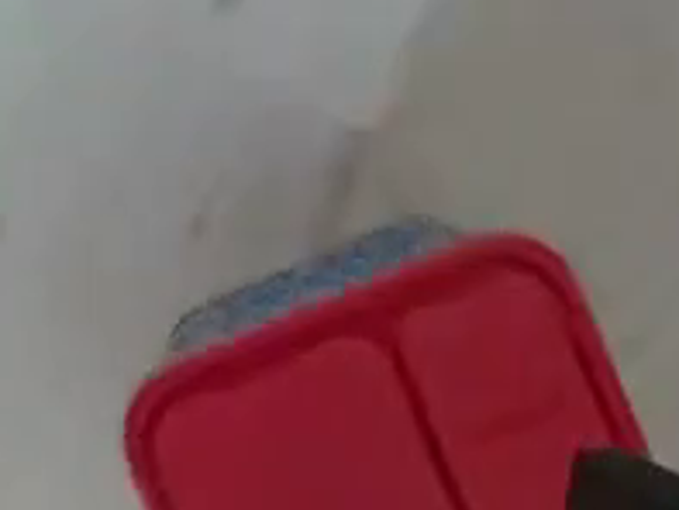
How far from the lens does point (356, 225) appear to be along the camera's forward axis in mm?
227

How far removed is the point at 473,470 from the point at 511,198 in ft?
0.29

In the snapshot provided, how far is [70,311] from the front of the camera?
8.81 inches

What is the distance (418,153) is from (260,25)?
0.131ft

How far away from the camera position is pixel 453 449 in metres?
0.15

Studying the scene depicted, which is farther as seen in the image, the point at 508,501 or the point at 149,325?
the point at 149,325

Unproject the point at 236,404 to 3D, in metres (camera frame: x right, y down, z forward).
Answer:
(-0.014, 0.020, 0.150)

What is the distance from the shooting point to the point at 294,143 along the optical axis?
0.23 m

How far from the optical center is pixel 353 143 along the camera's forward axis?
8.90 inches

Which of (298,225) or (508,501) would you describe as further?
(298,225)

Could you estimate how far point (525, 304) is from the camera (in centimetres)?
15.2

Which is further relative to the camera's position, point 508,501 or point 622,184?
point 622,184

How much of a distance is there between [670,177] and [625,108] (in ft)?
0.05

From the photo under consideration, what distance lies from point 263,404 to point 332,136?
0.288 ft

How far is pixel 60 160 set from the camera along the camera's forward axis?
0.725ft

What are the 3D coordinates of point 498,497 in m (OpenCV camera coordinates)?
(0.020, 0.032, 0.154)

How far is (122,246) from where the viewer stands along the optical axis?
224 millimetres

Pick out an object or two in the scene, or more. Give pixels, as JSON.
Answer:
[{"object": "small red-lidded jar", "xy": [387, 456]}]
